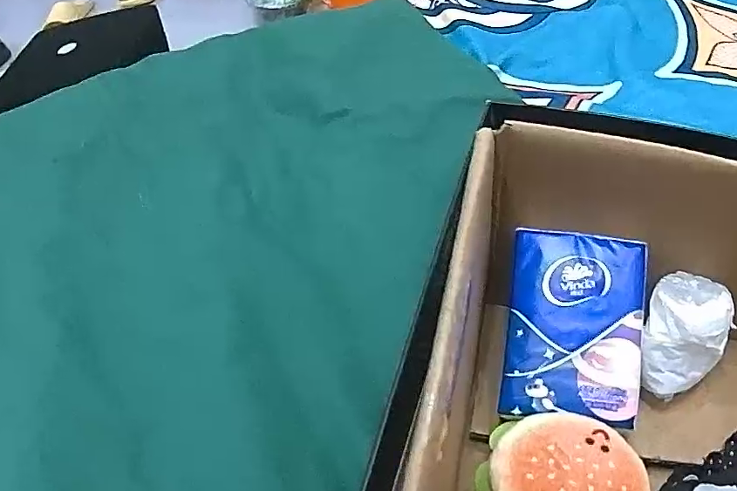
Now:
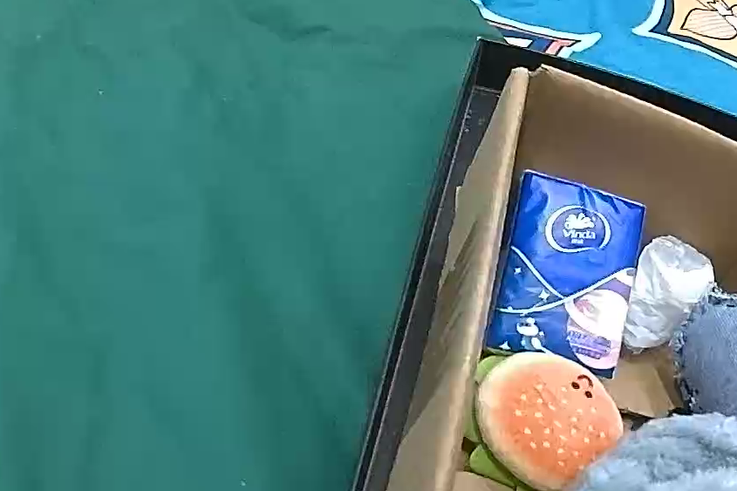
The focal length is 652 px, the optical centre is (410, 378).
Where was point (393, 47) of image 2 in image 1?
[414, 123]
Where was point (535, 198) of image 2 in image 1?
[528, 255]
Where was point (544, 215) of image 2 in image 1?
[540, 271]
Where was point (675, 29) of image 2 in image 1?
[700, 66]
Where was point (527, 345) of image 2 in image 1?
[538, 407]
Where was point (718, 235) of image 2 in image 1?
[730, 261]
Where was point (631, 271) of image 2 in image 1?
[640, 314]
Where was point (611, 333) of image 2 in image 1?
[626, 382]
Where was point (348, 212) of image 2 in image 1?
[370, 287]
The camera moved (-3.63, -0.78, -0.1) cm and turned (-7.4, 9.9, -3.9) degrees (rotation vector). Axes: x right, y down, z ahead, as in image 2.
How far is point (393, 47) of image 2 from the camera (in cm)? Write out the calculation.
Match in image 1: (414, 123)
Lens distortion: too large to triangulate
Depth by eye ≈ 33.1 cm
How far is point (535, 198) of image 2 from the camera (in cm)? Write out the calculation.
Match in image 1: (528, 255)
Lens distortion: too large to triangulate
Depth by eye ≈ 21.9 cm
